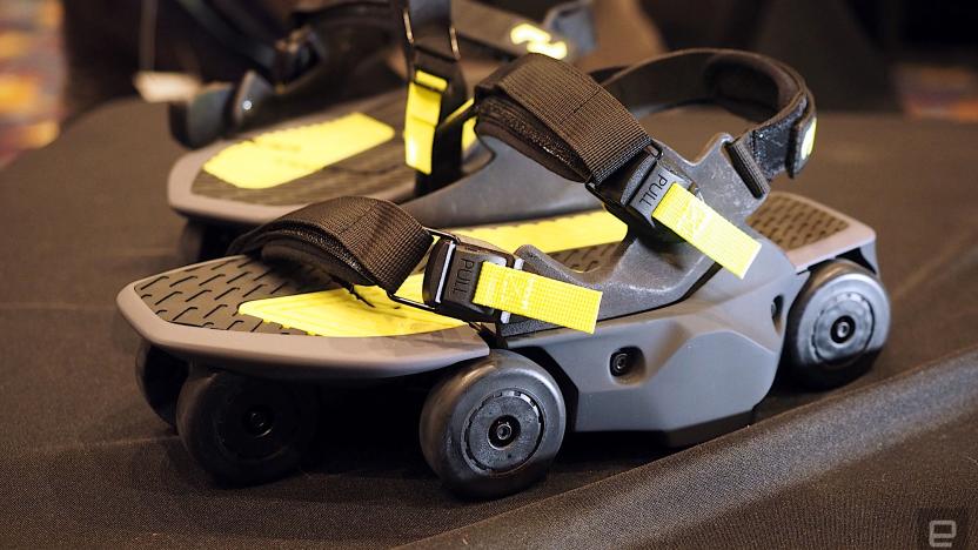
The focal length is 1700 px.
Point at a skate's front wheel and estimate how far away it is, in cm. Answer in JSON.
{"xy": [493, 426], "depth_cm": 67.3}
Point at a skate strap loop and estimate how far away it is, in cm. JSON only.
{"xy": [406, 247], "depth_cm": 68.3}
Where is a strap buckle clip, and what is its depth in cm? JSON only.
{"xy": [459, 279], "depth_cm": 66.4}
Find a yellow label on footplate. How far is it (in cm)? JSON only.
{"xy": [412, 320], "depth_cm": 69.0}
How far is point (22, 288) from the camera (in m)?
0.905
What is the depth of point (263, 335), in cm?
66.8
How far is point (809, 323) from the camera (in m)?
0.763
